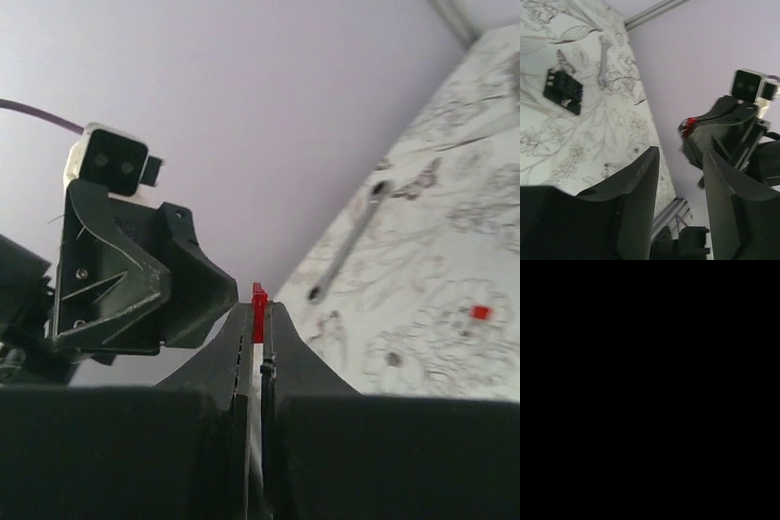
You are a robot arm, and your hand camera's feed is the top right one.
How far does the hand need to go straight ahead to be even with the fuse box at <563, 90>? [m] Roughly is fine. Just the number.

0.25

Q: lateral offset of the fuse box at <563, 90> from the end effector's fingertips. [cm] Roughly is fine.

left by 23

